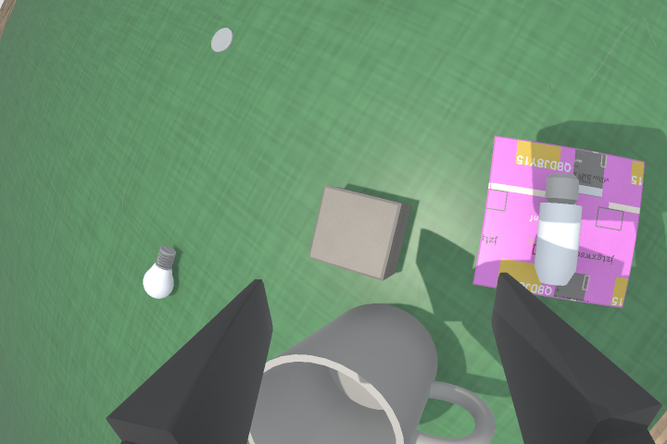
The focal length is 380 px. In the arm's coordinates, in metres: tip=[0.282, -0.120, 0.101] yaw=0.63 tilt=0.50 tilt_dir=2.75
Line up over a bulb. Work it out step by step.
Bulb: pixel (160, 274)
Where the gripper would land: (438, 256)
Error right in the image ≈ -0.202 m
Error up in the image ≈ -0.014 m
Image right, in the arm's axes = (cos(yaw), sin(yaw)) = (cos(0.63), sin(0.63)) = (0.808, 0.589)
Image up, in the arm's axes = (-sin(yaw), cos(yaw)) = (-0.589, 0.808)
Move = error right × image right + error up × image up = -0.202 × (0.808, 0.589) + (-0.014) × (-0.589, 0.808) = (-0.155, -0.130) m
New position = tip + move = (0.282, -0.120) + (-0.155, -0.130) = (0.127, -0.250) m
Length of the move = √((-0.155)² + (-0.130)²) = 0.202 m
Lined up already (within 0.02 m)? 0.202 ≥ 0.02, so no
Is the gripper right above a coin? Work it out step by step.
Coin: pixel (221, 40)
Where the gripper would land: (438, 256)
Error right in the image ≈ -0.156 m
Error up in the image ≈ 0.167 m
Image right, in the arm's axes = (cos(yaw), sin(yaw)) = (cos(0.63), sin(0.63)) = (0.808, 0.589)
Image up, in the arm's axes = (-sin(yaw), cos(yaw)) = (-0.589, 0.808)
Move = error right × image right + error up × image up = -0.156 × (0.808, 0.589) + 0.167 × (-0.589, 0.808) = (-0.224, 0.043) m
New position = tip + move = (0.282, -0.120) + (-0.224, 0.043) = (0.058, -0.077) m
Length of the move = √((-0.224)² + 0.043²) = 0.228 m
Lined up (within 0.02 m)? 0.228 ≥ 0.02, so no
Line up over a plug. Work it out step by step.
Plug: pixel (559, 230)
Where the gripper would land: (438, 256)
Error right in the image ≈ 0.061 m
Error up in the image ≈ 0.015 m
Image right, in the arm's axes = (cos(yaw), sin(yaw)) = (cos(0.63), sin(0.63)) = (0.808, 0.589)
Image up, in the arm's axes = (-sin(yaw), cos(yaw)) = (-0.589, 0.808)
Move = error right × image right + error up × image up = 0.061 × (0.808, 0.589) + 0.015 × (-0.589, 0.808) = (0.040, 0.048) m
New position = tip + move = (0.282, -0.120) + (0.040, 0.048) = (0.322, -0.072) m
Length of the move = √(0.040² + 0.048²) = 0.062 m
Lined up already (within 0.02 m)? 0.062 ≥ 0.02, so no
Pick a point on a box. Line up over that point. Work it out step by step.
Box: pixel (600, 221)
Where the gripper would land: (438, 256)
Error right in the image ≈ 0.087 m
Error up in the image ≈ 0.019 m
Image right, in the arm's axes = (cos(yaw), sin(yaw)) = (cos(0.63), sin(0.63)) = (0.808, 0.589)
Image up, in the arm's axes = (-sin(yaw), cos(yaw)) = (-0.589, 0.808)
Move = error right × image right + error up × image up = 0.087 × (0.808, 0.589) + 0.019 × (-0.589, 0.808) = (0.059, 0.067) m
New position = tip + move = (0.282, -0.120) + (0.059, 0.067) = (0.341, -0.053) m
Length of the move = √(0.059² + 0.067²) = 0.089 m
Lined up already (within 0.02 m)? 0.089 ≥ 0.02, so no
